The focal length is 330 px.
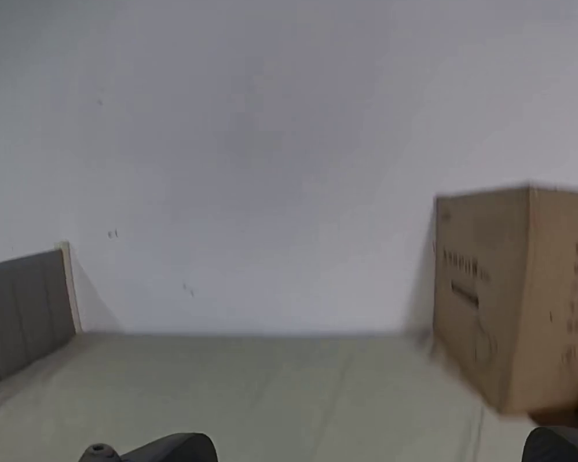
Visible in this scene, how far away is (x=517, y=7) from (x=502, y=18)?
12.4 centimetres

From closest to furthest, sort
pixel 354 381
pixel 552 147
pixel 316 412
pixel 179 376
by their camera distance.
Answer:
1. pixel 316 412
2. pixel 354 381
3. pixel 179 376
4. pixel 552 147

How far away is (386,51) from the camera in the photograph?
1082 mm

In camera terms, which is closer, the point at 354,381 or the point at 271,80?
the point at 354,381

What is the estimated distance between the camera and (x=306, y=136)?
3.743ft

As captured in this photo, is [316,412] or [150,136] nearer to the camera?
[316,412]

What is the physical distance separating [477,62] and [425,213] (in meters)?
0.650

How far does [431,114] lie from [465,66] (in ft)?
0.851

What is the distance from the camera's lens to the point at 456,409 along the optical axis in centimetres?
58.3

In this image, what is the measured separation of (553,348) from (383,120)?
90.6 centimetres

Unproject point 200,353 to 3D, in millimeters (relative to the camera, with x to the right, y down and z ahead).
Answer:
(-304, 384, 1019)

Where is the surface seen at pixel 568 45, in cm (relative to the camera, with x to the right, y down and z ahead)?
(113.8, -90.9, 95.2)

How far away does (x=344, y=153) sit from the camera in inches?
44.39

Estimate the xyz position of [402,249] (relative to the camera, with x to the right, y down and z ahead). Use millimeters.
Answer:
(402, 61, 1119)

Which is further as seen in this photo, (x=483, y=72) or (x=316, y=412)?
(x=483, y=72)

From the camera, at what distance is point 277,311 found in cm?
118.6

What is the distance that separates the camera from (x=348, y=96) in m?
1.112

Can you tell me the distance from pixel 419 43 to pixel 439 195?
598mm

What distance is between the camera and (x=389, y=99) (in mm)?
1093

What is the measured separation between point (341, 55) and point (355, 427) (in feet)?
3.842

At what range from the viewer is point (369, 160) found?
1117mm

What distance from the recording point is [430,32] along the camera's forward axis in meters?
1.052

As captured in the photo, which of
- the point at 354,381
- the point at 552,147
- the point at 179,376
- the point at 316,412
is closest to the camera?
the point at 316,412
